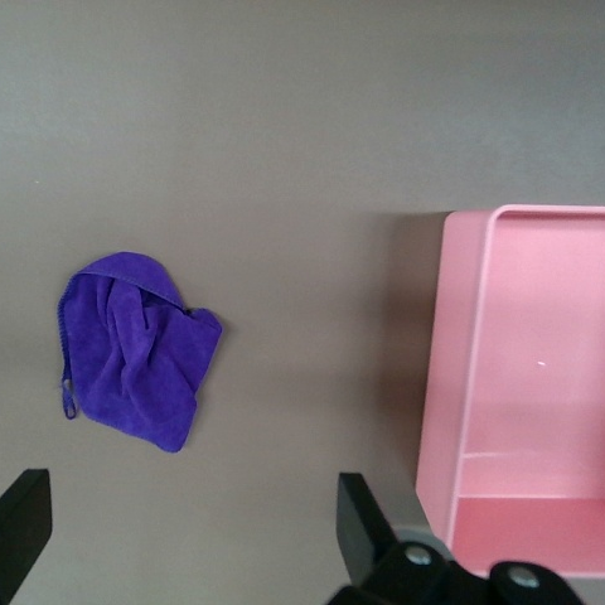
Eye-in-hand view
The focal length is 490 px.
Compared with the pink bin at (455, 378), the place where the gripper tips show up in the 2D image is lower.
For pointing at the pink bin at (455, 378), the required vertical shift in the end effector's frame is down.
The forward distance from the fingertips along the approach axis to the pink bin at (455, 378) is 24.3 cm.
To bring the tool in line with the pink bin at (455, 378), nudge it right.
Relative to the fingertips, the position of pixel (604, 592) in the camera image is lower.
